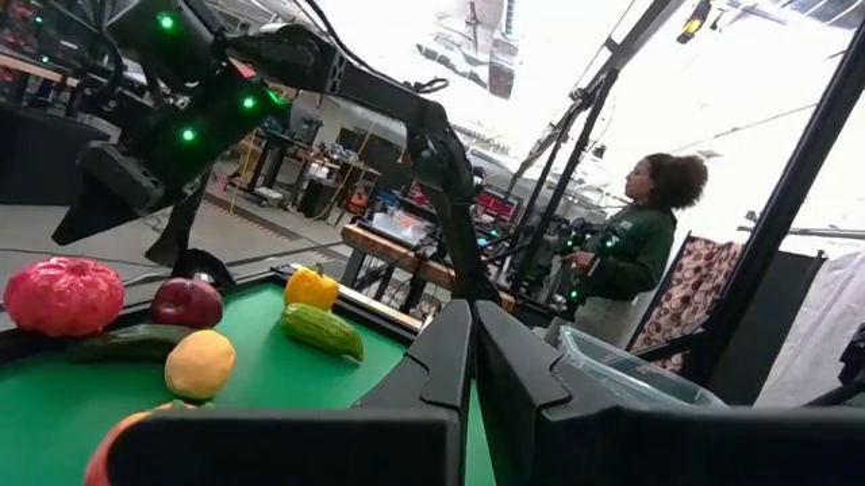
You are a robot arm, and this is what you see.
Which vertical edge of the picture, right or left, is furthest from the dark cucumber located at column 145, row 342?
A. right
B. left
A. right
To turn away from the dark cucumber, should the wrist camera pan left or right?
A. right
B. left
A. right
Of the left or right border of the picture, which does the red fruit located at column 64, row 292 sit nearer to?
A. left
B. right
A. left
